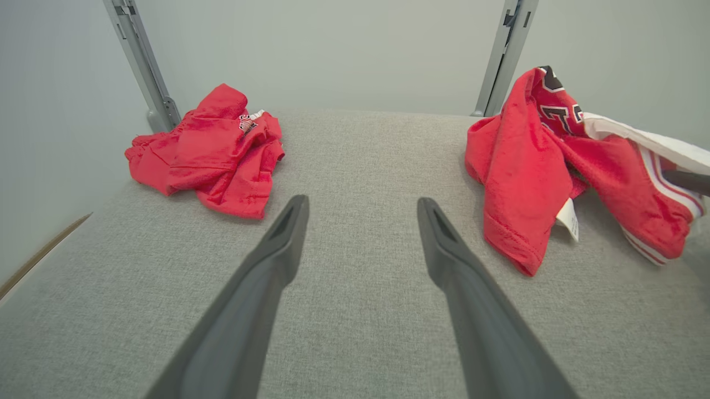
Question: Along the viewing direction, how far away is the garment at pixel (516, 183)? No need to be exact.
Answer: In camera coordinates, the garment at pixel (516, 183) has a depth of 9 in.

Question: Along the viewing direction, how far away is point (640, 241)? No need to be exact.
Answer: In camera coordinates, point (640, 241) has a depth of 9 in.

Question: Along the viewing direction, how far away is point (619, 177)? No need to be exact.
Answer: In camera coordinates, point (619, 177) has a depth of 9 in.

Question: Along the viewing direction, how far away is point (391, 115)? No need to be exact.
Answer: In camera coordinates, point (391, 115) has a depth of 18 in.

Question: Along the viewing direction, how far away is point (632, 109)? No need to be exact.
Answer: In camera coordinates, point (632, 109) has a depth of 29 in.

